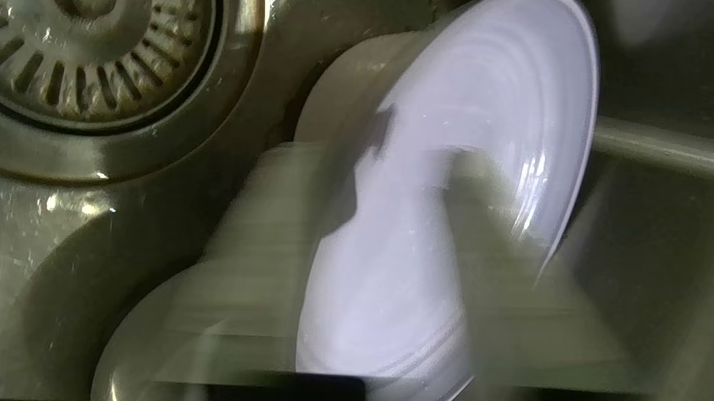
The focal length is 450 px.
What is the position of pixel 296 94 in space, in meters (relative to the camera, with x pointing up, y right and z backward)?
(0.047, -0.027, -0.196)

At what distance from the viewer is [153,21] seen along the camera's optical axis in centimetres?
15.1

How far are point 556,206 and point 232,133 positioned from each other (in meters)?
0.183

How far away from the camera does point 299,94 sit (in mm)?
197

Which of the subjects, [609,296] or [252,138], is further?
[609,296]

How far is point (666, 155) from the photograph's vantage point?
0.861ft

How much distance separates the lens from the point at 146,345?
16.9cm

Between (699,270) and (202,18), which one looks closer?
(202,18)

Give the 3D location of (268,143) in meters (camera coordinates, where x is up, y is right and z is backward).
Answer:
(0.025, -0.039, -0.195)

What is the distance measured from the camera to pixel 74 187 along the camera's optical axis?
14.9 cm

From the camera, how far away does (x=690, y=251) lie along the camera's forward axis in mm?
263

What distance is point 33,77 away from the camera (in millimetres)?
133

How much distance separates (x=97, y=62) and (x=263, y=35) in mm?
62

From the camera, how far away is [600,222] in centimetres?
29.4

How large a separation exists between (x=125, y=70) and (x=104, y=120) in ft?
0.062

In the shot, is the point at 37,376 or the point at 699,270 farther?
the point at 699,270

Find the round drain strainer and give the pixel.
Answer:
(67, 28)

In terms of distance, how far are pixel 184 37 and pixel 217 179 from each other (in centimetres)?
5.7
